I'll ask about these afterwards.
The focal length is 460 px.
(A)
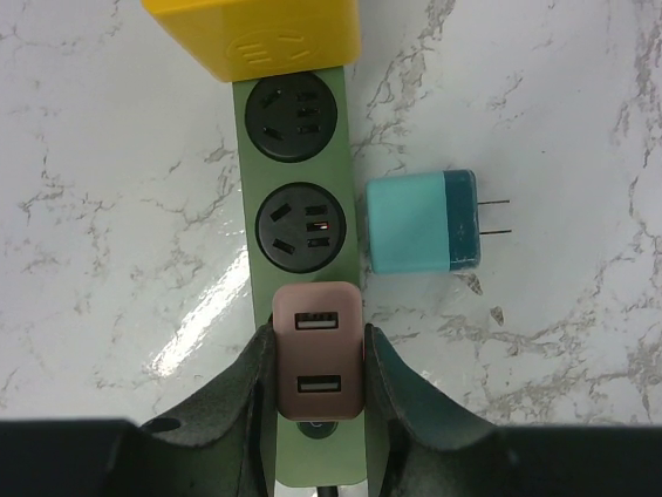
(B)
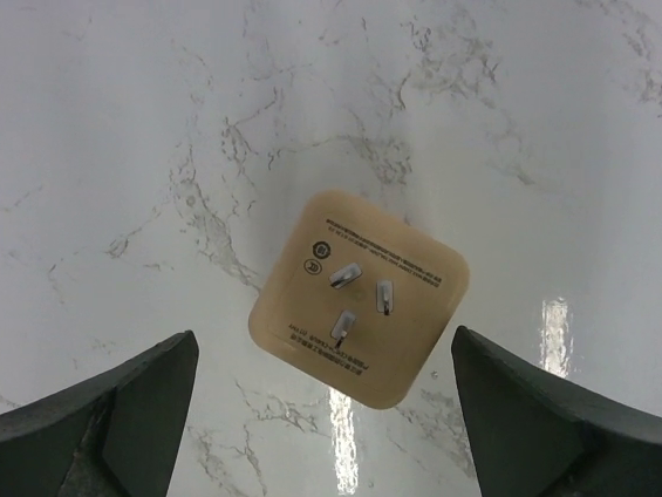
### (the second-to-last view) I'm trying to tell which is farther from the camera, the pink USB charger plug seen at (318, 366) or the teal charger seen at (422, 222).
Of the pair the pink USB charger plug seen at (318, 366) and the teal charger seen at (422, 222), the one farther out is the teal charger.

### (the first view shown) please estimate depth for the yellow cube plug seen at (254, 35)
Along the camera's viewing axis, the yellow cube plug seen at (254, 35) is 144mm out.

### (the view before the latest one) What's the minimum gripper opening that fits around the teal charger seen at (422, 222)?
The teal charger seen at (422, 222) measures 45mm across.

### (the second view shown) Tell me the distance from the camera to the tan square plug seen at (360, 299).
The photo places the tan square plug seen at (360, 299) at a depth of 142mm.

